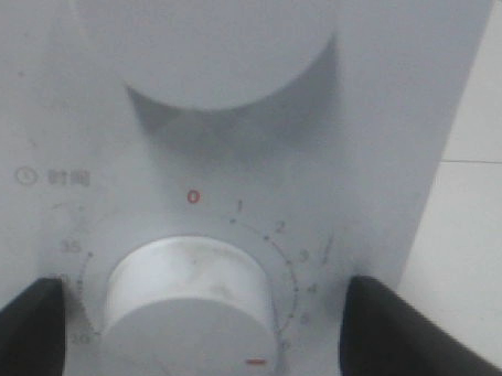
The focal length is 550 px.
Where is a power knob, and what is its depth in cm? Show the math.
Pixel: (203, 17)
Endpoints: (81, 20), (332, 20)
Apparent span = 332 − 81 = 251 px
Physical span ≈ 3.6 cm
Distance from the camera = focal length × physical span ÷ apparent span = 550 × 3.6 ÷ 251 = 7.9 cm
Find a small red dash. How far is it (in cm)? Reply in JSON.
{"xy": [255, 362], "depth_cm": 11.3}
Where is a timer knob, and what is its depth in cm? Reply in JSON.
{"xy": [189, 309], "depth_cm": 10.5}
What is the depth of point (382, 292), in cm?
10.9
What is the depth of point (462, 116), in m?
0.48
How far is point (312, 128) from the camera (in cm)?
10.4
